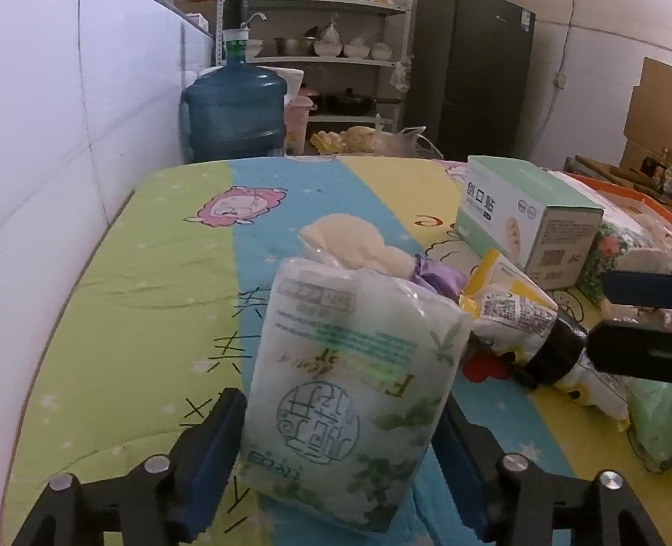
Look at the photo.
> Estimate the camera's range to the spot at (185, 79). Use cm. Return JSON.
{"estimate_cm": 74.6}
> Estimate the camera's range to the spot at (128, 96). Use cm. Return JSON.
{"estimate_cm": 34.5}
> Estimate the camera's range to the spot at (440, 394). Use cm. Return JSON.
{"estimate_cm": 8.5}
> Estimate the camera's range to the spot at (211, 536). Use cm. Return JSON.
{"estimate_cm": 8.9}
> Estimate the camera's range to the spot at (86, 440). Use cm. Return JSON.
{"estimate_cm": 11.0}
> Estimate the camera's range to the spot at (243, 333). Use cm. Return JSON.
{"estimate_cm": 17.0}
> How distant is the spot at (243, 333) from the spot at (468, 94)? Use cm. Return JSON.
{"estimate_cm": 198.7}
